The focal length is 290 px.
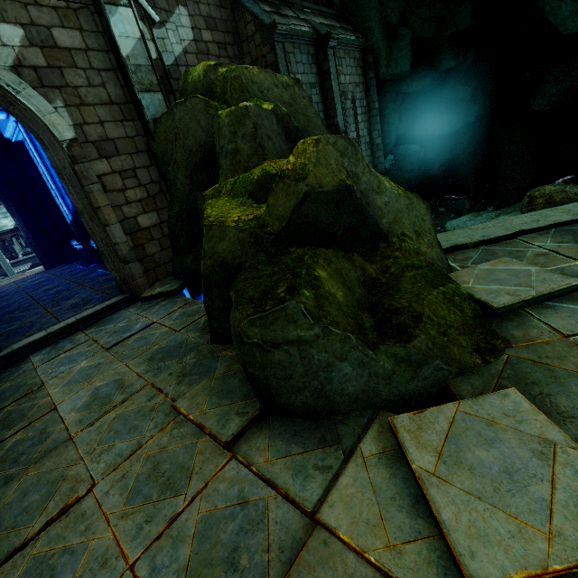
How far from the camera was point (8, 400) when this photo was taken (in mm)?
4273

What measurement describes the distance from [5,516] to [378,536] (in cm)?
315

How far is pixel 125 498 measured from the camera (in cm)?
242

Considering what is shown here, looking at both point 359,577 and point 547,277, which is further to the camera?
point 547,277

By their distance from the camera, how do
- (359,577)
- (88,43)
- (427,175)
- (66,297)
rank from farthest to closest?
(427,175)
(66,297)
(88,43)
(359,577)

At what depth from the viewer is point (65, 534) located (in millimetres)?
2283

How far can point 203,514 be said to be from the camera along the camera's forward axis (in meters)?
2.16

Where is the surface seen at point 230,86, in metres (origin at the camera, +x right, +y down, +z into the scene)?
(-1.23, -4.28, 6.10)

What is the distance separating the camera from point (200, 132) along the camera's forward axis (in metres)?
6.25

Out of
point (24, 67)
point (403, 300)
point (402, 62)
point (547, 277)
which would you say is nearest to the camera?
point (403, 300)

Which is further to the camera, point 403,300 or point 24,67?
point 24,67

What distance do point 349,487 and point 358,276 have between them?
196 cm

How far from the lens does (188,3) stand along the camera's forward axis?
28.5 feet

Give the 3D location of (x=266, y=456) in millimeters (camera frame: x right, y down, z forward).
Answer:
(-187, 1415, 2441)

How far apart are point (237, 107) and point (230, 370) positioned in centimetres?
426

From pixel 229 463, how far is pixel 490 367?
2.44m

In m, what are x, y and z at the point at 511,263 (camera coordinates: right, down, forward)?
(2.93, -0.34, 3.81)

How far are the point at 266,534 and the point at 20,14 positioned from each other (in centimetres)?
869

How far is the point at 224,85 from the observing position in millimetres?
6242

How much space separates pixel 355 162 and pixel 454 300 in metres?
2.04

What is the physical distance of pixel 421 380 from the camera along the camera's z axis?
8.33ft

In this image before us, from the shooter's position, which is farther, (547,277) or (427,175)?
(427,175)

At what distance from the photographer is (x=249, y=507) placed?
2129 millimetres
